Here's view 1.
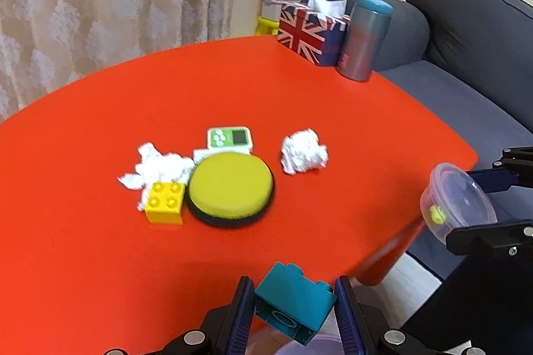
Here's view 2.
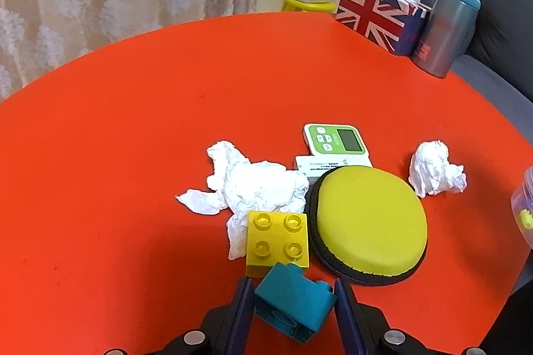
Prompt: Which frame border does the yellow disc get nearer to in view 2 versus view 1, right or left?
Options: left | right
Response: right

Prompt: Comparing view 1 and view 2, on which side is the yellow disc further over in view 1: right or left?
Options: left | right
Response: left

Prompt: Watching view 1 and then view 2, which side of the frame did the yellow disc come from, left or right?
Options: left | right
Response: left

